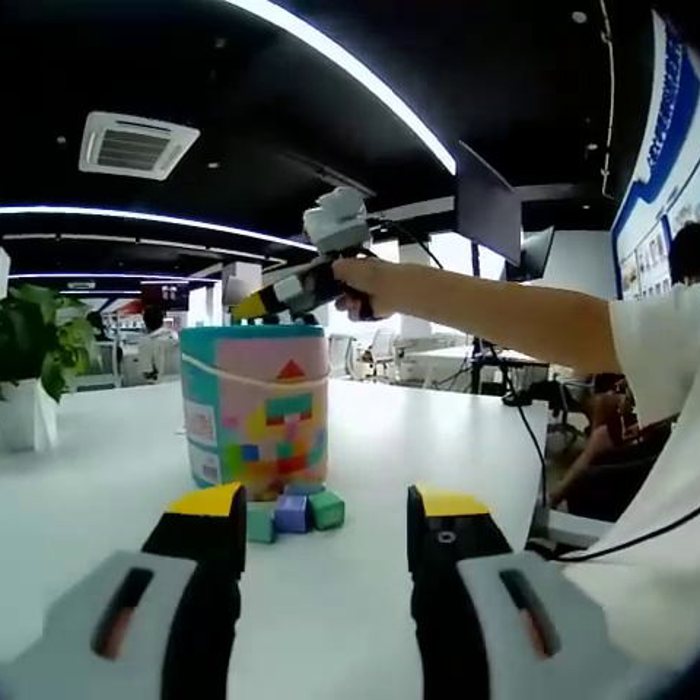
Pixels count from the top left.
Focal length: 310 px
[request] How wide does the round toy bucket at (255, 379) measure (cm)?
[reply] 16.8 cm
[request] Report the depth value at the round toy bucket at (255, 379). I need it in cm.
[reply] 31.2 cm
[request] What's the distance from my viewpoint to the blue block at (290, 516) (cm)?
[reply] 26.5 cm
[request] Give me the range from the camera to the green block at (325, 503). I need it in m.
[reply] 0.274 m
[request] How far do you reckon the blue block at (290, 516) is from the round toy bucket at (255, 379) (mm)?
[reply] 143 mm
